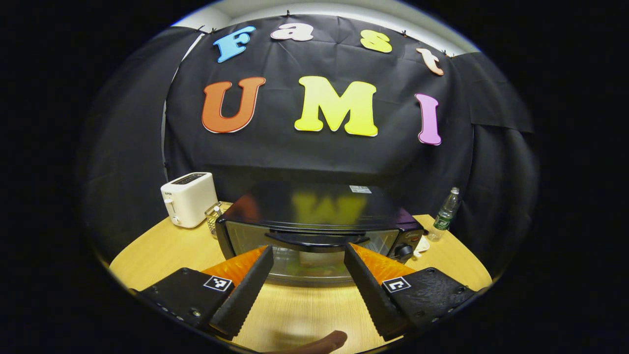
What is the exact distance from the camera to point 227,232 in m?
0.191

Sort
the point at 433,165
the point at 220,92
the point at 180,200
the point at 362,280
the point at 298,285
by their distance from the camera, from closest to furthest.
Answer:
the point at 362,280 → the point at 298,285 → the point at 180,200 → the point at 220,92 → the point at 433,165

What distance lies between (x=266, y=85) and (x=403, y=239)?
69.5cm

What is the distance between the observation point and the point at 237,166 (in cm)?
58.1

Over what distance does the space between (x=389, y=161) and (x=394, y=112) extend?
24.1 centimetres

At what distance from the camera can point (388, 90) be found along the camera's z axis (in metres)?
0.523

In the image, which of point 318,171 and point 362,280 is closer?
point 362,280

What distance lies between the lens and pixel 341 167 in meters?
0.587

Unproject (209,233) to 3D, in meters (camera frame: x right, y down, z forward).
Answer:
(-0.313, 0.184, 0.375)

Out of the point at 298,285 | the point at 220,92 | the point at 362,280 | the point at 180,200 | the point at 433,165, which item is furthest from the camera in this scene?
the point at 433,165

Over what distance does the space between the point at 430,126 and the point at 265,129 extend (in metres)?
0.718

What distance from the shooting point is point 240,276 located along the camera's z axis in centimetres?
7.8

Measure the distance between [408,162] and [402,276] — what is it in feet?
2.118

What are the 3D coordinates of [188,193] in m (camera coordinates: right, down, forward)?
(-0.371, 0.046, 0.363)

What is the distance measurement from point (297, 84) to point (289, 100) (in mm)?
87

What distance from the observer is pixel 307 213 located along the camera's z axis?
8.83 inches

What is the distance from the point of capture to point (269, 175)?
1.940 feet

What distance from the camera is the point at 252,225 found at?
18.5 cm

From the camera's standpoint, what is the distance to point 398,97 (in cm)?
52.4

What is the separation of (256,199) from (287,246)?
0.126 metres

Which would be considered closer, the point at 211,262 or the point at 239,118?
the point at 211,262

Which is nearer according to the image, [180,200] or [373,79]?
[180,200]

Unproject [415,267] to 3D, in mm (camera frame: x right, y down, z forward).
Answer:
(266, 253, 277)
